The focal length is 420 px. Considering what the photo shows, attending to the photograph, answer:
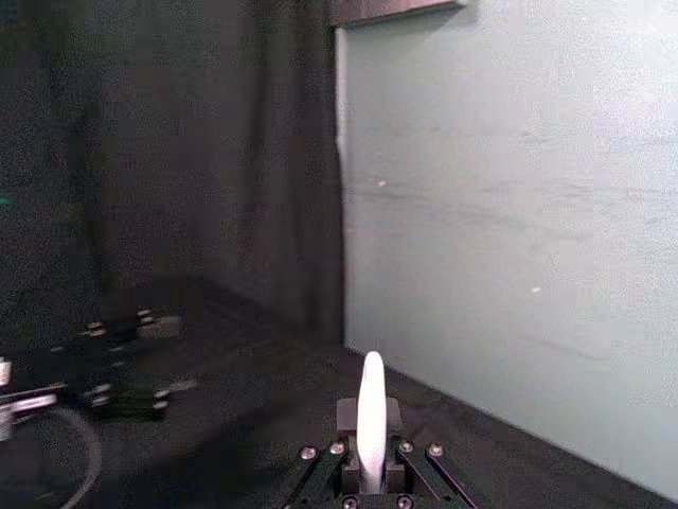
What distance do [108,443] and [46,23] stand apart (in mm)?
602

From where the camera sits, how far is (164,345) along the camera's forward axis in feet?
1.97

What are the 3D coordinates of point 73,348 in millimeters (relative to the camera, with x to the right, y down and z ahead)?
(-219, 77, 342)

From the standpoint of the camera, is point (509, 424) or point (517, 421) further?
point (517, 421)

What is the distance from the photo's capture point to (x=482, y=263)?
0.75 metres

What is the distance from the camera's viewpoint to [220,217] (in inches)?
33.82

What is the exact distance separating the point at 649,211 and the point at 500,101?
269mm

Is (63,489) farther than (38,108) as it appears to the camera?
No

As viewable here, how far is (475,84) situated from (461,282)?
0.35 metres

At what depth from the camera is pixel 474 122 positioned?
700mm

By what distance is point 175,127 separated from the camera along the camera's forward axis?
762 mm

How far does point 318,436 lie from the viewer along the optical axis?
42.7 centimetres

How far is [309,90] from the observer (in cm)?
82.9

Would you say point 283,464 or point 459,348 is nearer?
point 283,464

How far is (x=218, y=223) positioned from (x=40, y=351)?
0.55 meters

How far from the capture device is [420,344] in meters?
0.88

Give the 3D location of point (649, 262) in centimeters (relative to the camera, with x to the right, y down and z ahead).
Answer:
(43.7, 1.0, 58.0)

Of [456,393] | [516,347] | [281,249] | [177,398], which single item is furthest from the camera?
[281,249]

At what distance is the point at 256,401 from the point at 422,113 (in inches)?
22.30

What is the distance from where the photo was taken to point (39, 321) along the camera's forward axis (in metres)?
0.68

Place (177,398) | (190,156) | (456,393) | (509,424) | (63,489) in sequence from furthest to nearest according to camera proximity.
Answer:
(456,393) → (190,156) → (177,398) → (509,424) → (63,489)

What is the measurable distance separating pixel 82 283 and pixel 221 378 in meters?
0.41

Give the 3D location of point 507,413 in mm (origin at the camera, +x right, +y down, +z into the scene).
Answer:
(320, 297, 781)
